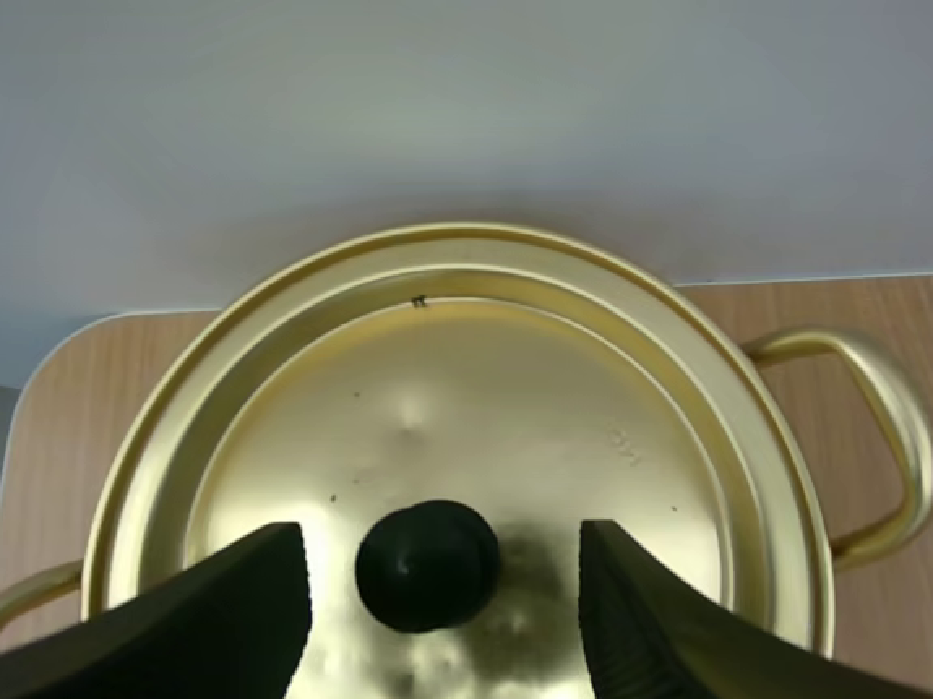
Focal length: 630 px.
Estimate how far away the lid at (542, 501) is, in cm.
15.3
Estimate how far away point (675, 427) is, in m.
0.16
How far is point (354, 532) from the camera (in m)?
0.16
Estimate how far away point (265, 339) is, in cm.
16.6
